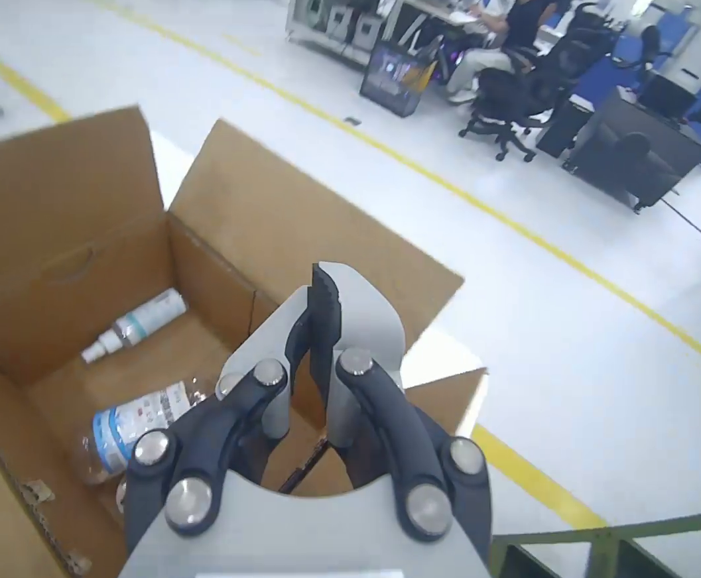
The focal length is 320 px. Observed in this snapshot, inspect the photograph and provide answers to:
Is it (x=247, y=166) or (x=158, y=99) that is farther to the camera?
(x=158, y=99)

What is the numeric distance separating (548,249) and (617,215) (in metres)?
1.229

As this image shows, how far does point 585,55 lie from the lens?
2.339 meters

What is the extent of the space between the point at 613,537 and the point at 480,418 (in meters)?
0.601

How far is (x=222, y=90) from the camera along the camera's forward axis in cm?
217.4

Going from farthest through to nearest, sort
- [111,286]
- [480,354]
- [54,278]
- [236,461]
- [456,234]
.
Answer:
1. [456,234]
2. [480,354]
3. [111,286]
4. [54,278]
5. [236,461]

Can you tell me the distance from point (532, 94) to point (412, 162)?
3.940 ft

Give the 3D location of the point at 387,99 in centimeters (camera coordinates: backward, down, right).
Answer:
(-268.0, -157.7, 28.9)

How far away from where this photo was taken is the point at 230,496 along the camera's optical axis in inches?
2.29

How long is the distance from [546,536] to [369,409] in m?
0.953

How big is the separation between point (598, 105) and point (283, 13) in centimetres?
366.9

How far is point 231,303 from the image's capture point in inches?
14.52

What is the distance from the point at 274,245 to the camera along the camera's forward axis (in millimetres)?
322

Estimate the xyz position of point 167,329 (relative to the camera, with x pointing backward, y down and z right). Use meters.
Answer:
(-0.415, 0.059, -0.258)

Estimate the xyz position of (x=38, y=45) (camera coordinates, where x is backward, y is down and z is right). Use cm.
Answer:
(-195.5, -182.9, -230.7)

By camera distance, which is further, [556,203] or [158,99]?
[556,203]

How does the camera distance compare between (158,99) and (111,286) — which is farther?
(158,99)

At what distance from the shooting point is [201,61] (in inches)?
93.68

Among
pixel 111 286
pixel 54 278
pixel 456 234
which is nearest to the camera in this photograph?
pixel 54 278

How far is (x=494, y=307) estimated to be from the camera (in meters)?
1.595

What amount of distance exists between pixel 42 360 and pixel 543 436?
4.899 ft

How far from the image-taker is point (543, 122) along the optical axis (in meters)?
2.757

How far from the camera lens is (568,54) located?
2.336m
